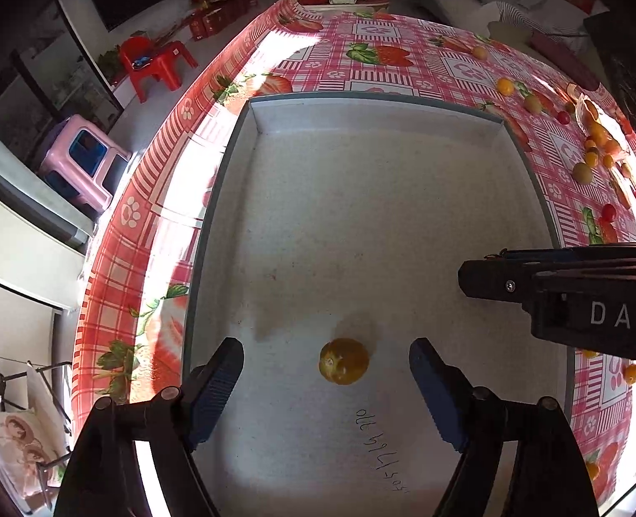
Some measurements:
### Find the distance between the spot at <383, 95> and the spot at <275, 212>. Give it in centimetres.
11.7

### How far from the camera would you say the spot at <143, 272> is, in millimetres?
135

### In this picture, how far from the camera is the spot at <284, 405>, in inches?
4.7

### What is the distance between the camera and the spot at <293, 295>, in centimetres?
14.2

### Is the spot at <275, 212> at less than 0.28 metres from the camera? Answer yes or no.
Yes

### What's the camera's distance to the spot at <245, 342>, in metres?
0.134

